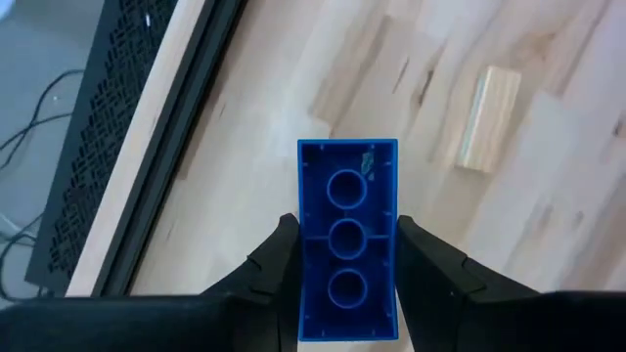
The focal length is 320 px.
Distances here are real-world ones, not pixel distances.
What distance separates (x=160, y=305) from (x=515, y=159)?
273mm

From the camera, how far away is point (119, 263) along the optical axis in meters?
0.234

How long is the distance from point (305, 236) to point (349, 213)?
1.6 centimetres

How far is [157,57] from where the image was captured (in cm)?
21.0

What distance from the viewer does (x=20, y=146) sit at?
98.6 centimetres

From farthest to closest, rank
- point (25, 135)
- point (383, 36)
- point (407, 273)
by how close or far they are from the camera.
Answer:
1. point (25, 135)
2. point (383, 36)
3. point (407, 273)

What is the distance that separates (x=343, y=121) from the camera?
236 mm

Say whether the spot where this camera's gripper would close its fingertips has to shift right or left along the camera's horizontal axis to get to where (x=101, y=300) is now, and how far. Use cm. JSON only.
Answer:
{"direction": "left", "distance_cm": 3.4}

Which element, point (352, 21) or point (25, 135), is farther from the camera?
point (25, 135)

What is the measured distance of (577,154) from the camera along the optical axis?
0.245 m

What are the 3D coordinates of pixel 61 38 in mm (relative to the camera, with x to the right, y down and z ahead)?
(-779, -429, 959)

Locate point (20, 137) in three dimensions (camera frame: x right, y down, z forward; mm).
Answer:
(-927, -130, 982)

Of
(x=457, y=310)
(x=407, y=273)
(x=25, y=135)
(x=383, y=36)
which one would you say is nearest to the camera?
(x=457, y=310)

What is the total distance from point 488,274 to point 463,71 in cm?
20.8

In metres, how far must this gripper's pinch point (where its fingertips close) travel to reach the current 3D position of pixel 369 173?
0.023

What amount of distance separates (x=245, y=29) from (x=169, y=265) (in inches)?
7.32

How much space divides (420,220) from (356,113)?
97 millimetres

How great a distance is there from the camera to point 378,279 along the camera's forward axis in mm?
102

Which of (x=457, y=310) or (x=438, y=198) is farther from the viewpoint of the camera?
(x=438, y=198)

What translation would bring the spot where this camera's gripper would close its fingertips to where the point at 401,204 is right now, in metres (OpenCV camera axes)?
(0.056, 0.001, 0.136)

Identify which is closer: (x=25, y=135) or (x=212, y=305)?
(x=212, y=305)

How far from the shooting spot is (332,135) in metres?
0.237

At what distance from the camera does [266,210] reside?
0.242 metres

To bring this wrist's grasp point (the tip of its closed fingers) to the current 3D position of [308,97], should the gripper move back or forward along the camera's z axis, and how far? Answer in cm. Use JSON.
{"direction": "forward", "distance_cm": 12.3}

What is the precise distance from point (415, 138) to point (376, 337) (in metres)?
0.172

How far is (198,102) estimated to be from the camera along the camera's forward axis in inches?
8.80

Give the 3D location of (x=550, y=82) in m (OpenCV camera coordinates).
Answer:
(0.178, -0.073, 0.237)
